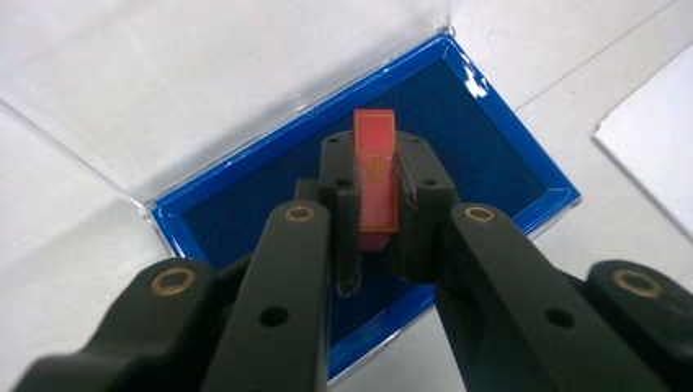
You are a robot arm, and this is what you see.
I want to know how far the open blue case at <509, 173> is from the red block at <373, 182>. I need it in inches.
2.4 inches

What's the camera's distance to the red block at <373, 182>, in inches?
4.1 inches

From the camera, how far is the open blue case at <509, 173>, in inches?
5.2 inches

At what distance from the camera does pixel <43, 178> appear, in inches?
5.5 inches

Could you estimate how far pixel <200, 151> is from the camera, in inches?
5.7 inches

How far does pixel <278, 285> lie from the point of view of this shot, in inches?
2.4 inches

